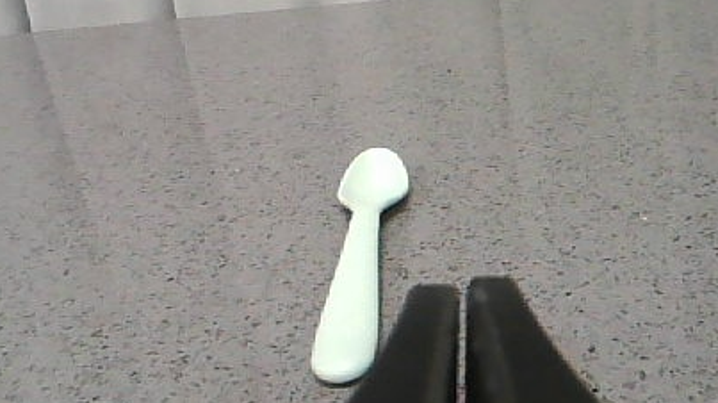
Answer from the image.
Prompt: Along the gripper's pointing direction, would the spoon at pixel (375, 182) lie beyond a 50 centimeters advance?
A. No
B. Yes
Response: A

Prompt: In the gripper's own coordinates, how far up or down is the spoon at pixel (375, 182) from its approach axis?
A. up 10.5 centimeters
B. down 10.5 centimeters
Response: B

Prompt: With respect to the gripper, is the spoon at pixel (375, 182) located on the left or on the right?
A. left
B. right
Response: A

